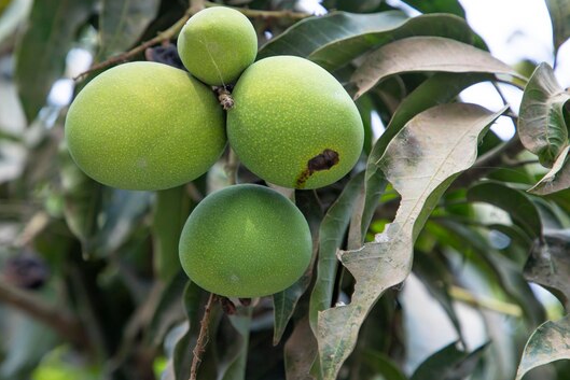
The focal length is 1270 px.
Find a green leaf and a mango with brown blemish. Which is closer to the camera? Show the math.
Green leaf: pixel (52, 28), depth ≈ 105.3 cm
Mango with brown blemish: pixel (294, 124), depth ≈ 66.7 cm
Depths: 66.7 < 105.3
Closer: mango with brown blemish
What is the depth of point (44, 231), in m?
1.204
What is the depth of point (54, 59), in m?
1.046
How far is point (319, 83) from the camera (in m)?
0.674
